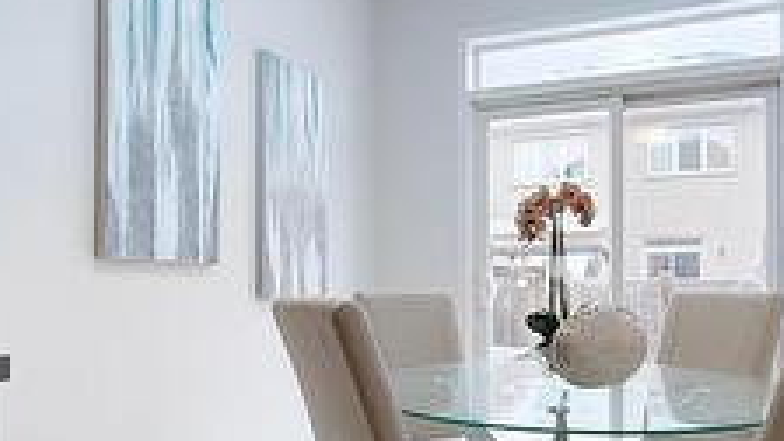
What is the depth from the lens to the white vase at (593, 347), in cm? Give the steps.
Edge pixels: (548, 350), (649, 350)
Real size across the view ≈ 25.9 cm
Size in the image = 649 - 548 = 101 px
Focal length ≈ 760 px
Distance = focal length · real size / size in the image = 760 · 25.9 / 101 = 194.9 cm
